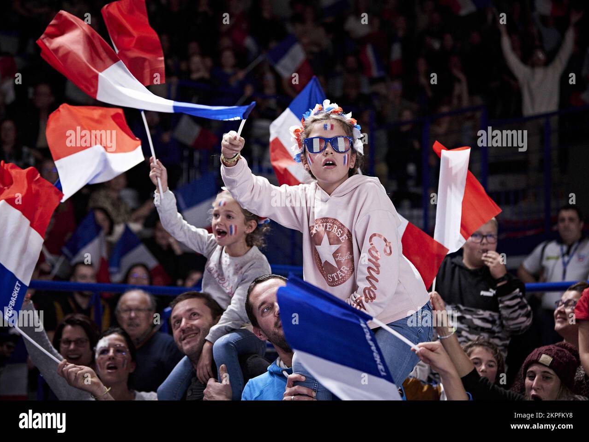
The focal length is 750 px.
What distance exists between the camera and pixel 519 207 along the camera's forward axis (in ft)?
25.7

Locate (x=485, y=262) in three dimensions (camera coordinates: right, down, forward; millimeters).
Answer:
(1130, 243, 4435)

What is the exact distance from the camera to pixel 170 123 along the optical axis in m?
7.60

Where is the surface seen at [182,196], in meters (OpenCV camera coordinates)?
(-1.03, -0.22, 6.85)

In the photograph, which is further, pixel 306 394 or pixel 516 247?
pixel 516 247

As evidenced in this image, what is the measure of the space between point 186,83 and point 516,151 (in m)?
3.61

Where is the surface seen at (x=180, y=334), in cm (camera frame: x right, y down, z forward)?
(-60, 60, 399)

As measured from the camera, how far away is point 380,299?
2.93 metres

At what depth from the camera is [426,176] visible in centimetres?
724

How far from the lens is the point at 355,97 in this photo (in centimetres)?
832

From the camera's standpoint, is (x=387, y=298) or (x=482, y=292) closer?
(x=387, y=298)

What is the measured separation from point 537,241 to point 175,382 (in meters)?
4.50

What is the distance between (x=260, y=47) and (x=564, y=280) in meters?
4.79

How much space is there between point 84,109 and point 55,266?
8.27 feet

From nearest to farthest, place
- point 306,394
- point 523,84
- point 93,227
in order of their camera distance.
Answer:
point 306,394
point 93,227
point 523,84

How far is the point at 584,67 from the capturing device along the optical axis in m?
8.03

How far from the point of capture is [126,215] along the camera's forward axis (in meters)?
6.95

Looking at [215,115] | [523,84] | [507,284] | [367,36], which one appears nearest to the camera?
[215,115]

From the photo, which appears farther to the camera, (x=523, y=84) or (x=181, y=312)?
(x=523, y=84)

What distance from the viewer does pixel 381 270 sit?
2935 millimetres

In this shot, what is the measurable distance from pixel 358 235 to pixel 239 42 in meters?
6.15

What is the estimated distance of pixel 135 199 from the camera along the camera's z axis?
24.2 ft

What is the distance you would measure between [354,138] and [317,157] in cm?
23
